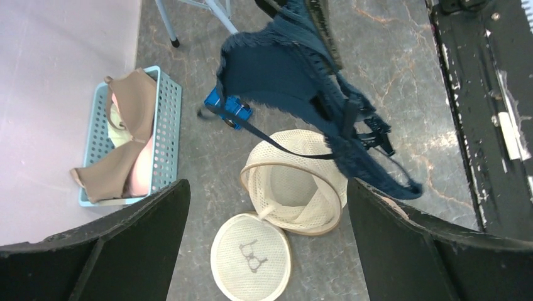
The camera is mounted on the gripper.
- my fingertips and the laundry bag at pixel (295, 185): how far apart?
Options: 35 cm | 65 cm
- 35 cm
